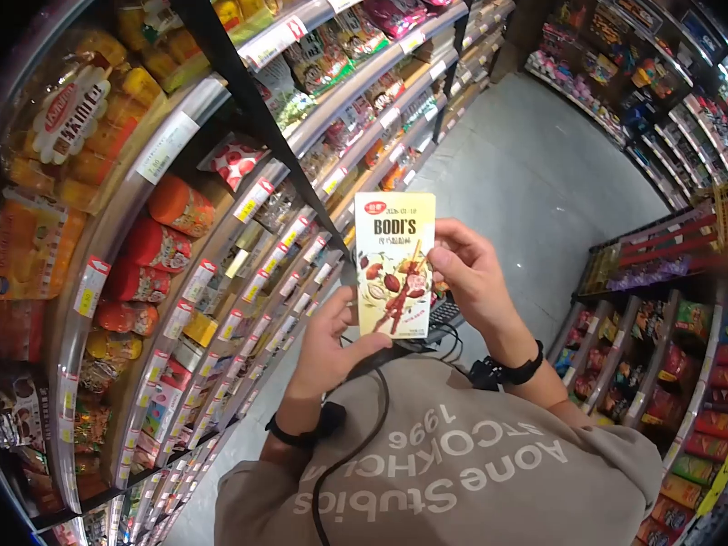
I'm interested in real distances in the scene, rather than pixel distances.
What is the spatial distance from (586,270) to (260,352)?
1.98 m

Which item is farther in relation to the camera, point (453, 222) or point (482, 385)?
point (482, 385)

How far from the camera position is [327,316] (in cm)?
29.1

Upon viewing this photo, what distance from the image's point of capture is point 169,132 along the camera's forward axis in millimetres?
260

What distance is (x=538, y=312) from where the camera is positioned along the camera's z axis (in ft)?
4.83

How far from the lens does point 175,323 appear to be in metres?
0.49

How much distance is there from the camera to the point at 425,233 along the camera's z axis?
0.25m

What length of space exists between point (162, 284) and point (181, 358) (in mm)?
330

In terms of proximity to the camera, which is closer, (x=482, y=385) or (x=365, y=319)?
(x=365, y=319)

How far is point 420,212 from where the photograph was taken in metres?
0.24

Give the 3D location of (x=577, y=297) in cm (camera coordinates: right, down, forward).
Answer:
(133.4, 14.8, 138.2)

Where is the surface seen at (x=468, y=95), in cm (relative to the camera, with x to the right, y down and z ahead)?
(73.7, -128.0, 161.6)

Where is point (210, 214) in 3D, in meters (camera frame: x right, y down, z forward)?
(-0.301, -0.116, 0.484)

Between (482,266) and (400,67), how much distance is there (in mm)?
887

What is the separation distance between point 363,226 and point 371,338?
11.1 centimetres

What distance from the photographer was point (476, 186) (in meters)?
1.64

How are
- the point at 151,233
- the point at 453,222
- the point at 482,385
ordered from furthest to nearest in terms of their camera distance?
the point at 151,233, the point at 482,385, the point at 453,222

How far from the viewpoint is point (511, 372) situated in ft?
1.04

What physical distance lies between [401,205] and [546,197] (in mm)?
1873

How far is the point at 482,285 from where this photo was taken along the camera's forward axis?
0.838 ft

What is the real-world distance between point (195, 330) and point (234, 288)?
6.71 inches

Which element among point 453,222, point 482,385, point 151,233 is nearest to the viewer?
point 453,222
